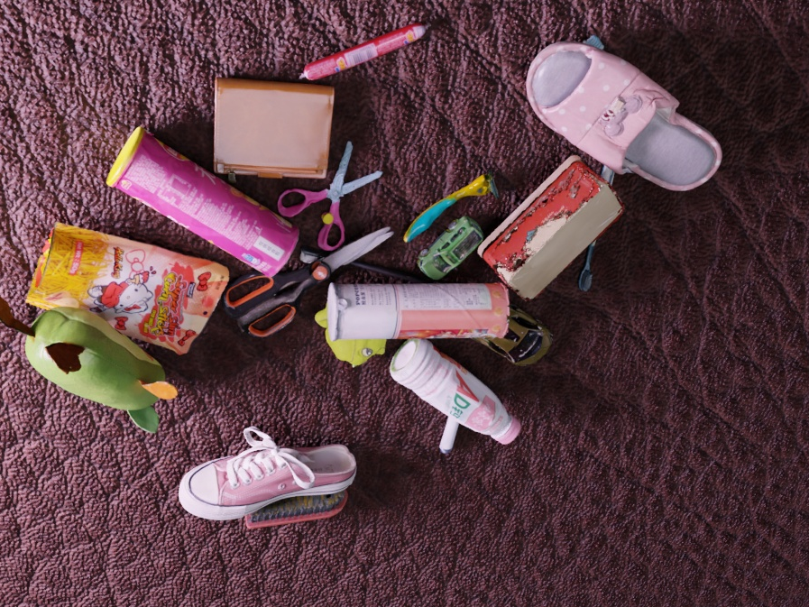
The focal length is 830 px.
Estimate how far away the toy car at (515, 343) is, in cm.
110.2
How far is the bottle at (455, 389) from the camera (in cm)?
110.4
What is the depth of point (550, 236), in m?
0.971
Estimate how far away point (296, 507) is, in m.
1.124
